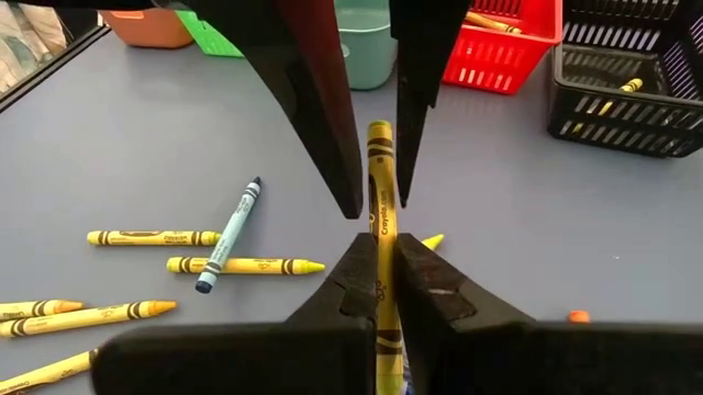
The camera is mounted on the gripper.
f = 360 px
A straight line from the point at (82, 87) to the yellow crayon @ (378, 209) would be 36.2 cm long.
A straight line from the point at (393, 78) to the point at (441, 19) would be 24.6 cm long.
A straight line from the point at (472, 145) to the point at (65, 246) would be 28.2 cm long.
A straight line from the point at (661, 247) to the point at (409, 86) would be 20.9 cm long.
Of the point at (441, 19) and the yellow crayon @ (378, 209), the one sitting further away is the yellow crayon @ (378, 209).
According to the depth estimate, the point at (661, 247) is 20.3 cm from the camera.
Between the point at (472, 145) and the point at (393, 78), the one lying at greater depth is the point at (393, 78).
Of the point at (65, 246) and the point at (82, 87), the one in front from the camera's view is the point at (65, 246).
